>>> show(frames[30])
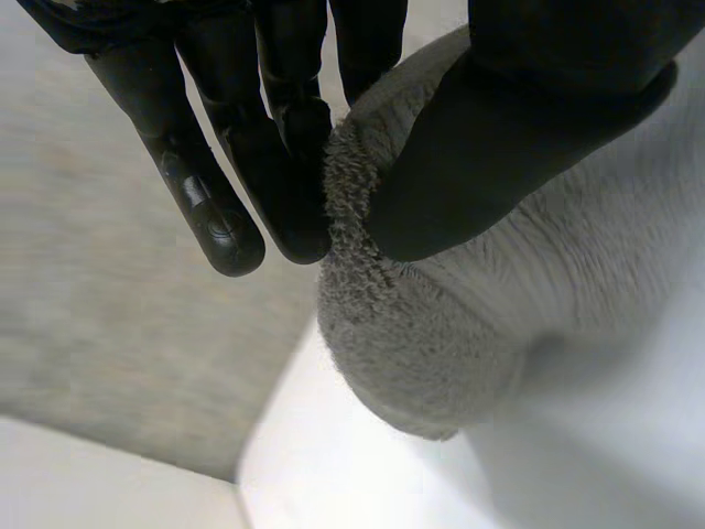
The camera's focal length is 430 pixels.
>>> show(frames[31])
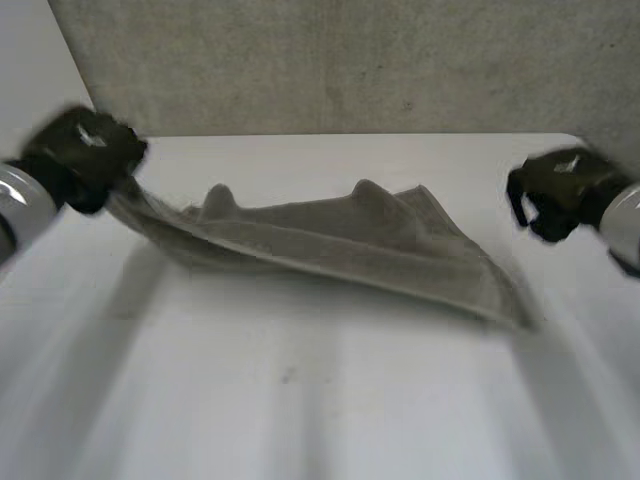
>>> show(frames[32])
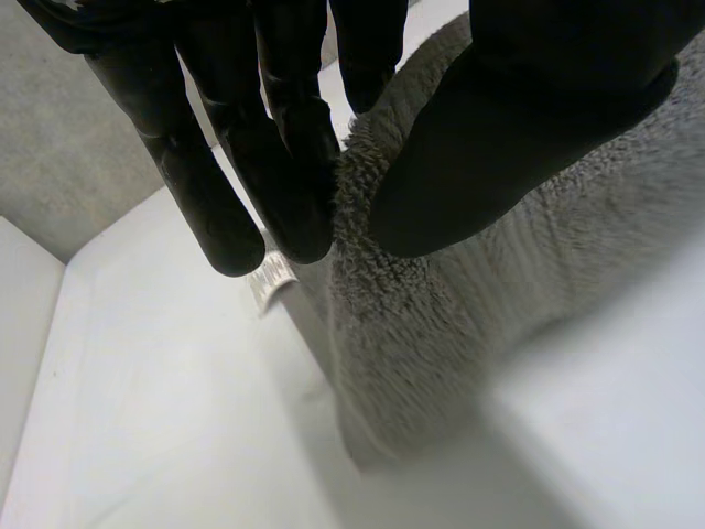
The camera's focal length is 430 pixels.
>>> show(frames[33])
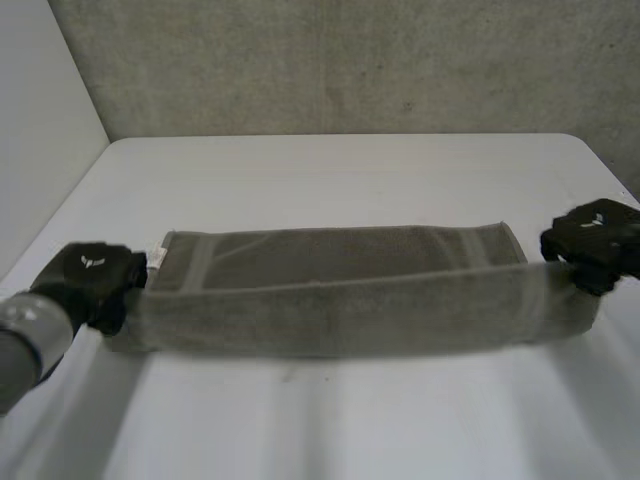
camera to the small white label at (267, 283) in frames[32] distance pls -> ~14.6in
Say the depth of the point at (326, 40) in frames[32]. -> ~28.0in
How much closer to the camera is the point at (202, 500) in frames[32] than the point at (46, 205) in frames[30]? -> 11.3in
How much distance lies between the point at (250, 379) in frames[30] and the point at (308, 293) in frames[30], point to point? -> ~6.4in
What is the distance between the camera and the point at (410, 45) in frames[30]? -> ~29.1in
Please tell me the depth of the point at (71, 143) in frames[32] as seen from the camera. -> ~24.7in
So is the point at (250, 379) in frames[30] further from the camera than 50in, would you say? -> nope
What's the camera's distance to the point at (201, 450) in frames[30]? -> ~25.9in
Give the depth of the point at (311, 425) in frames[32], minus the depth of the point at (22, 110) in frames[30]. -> -10.4in
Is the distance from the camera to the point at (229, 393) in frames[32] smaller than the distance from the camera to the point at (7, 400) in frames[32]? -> yep
